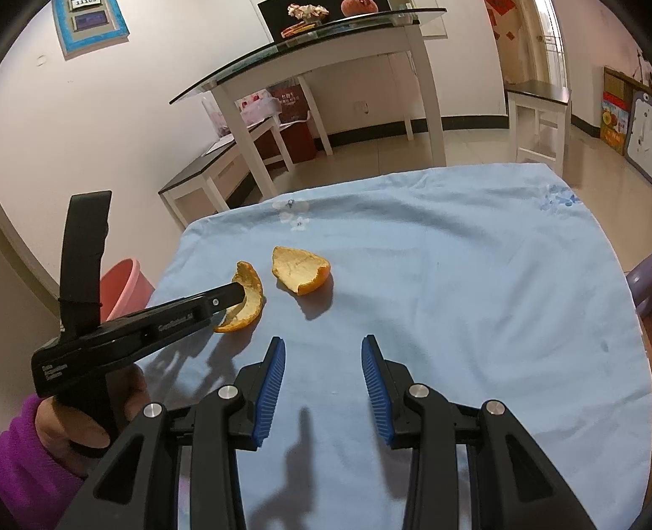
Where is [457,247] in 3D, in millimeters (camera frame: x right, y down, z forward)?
(106, -15, 190)

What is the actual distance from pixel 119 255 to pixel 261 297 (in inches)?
38.26

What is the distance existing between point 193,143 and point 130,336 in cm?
151.7

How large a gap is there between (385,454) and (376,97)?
6.436 feet

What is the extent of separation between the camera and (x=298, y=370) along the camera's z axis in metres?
0.16

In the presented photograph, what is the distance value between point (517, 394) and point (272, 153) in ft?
6.56

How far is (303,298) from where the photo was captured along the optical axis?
0.687 ft

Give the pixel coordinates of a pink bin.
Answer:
(124,284)

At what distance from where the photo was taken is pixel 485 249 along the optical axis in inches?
6.97

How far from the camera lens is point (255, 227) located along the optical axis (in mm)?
314

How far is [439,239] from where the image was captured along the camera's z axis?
0.20m

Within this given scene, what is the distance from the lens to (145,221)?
941mm

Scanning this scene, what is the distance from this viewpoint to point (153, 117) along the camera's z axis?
941mm

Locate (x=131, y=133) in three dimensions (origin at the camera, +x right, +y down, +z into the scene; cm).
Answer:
(-89.1, -62.4, 82.5)

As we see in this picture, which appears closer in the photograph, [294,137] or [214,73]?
[214,73]

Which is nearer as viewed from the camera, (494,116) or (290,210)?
(290,210)

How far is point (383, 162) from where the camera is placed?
1.45m

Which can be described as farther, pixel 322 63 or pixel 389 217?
pixel 322 63
